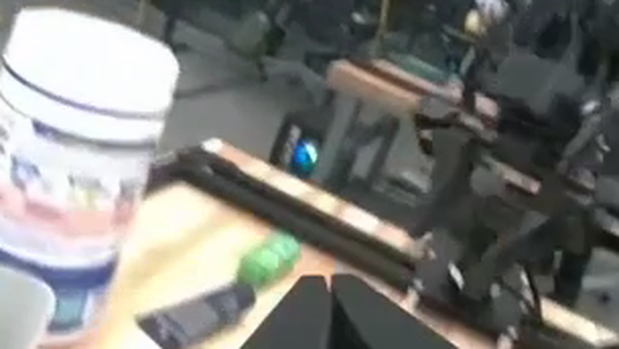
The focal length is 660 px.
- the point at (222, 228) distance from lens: 72.7 centimeters.
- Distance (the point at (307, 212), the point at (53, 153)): 46.7 centimeters.
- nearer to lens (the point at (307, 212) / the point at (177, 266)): The point at (177, 266).
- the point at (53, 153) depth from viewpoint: 39.1 centimeters.
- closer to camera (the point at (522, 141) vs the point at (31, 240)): The point at (31, 240).
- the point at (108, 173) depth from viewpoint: 40.4 centimeters.
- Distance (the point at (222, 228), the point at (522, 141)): 35.7 centimeters.
